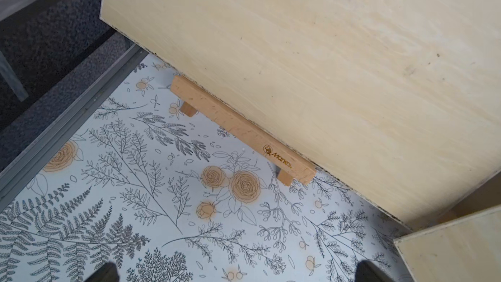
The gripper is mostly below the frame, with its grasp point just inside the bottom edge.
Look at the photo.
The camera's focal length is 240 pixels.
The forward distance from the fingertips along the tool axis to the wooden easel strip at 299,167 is 15.9 cm.
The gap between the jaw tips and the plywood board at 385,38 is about 21.6 cm.
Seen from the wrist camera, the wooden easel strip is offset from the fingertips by 7.1 cm right.
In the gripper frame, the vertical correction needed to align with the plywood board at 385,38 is 6.2 cm up.
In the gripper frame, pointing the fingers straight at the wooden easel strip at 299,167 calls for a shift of 7.1 cm right and 6.3 cm down.
